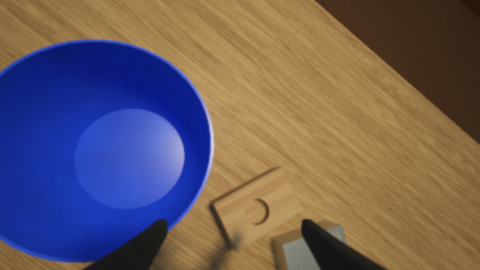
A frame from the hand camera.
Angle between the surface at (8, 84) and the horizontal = 90°
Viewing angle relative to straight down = 20°
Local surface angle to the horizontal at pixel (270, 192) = 0°
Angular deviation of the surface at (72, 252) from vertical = 1°
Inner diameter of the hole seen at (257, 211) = 3.2 centimetres
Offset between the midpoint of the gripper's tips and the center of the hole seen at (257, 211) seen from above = 5.9 centimetres
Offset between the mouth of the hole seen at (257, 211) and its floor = 1.3 centimetres
